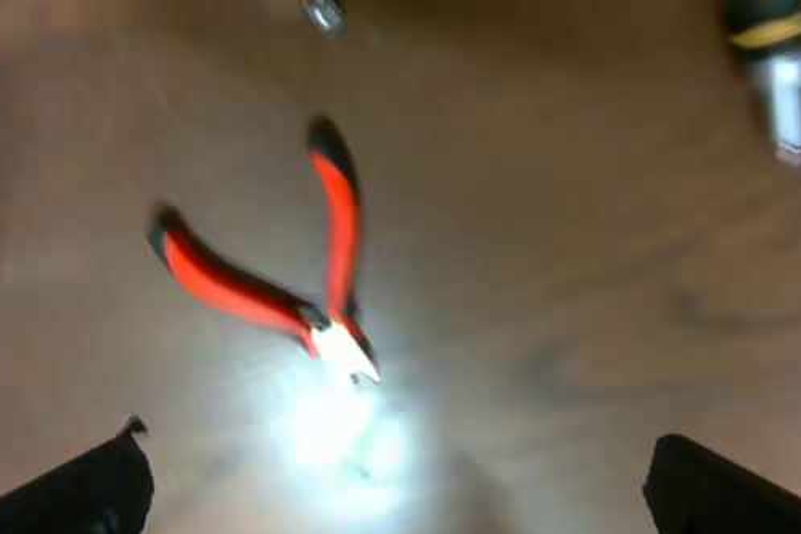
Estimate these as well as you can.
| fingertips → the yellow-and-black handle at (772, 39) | 211 millimeters |
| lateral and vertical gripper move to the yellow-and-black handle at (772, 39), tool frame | right: 139 millimeters, then up: 75 millimeters |
